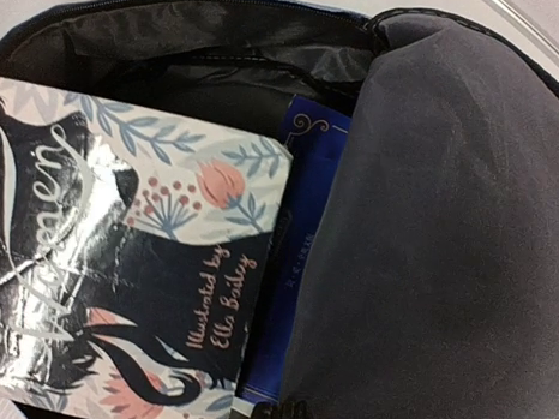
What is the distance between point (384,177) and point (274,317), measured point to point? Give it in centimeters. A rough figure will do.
Around 8 cm.
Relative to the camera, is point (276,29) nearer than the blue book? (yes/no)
No.
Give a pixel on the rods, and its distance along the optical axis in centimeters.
No rods in view, so I can't say.
